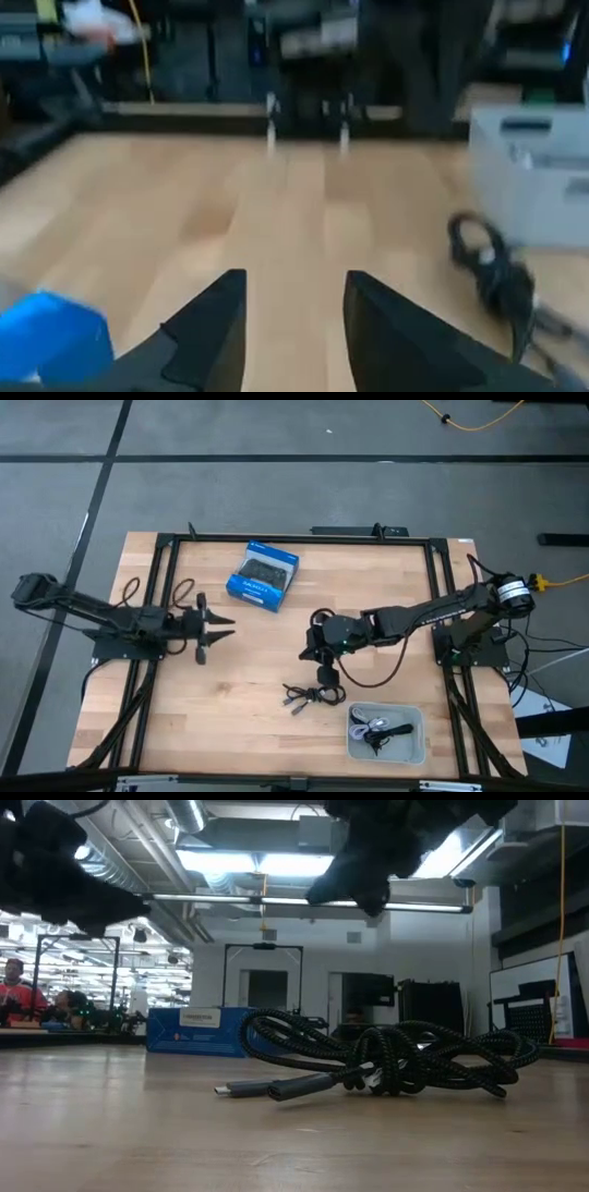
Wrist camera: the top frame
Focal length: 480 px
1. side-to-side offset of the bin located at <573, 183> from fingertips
25.8 centimeters right
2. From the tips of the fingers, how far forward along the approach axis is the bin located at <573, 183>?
28.4 centimeters
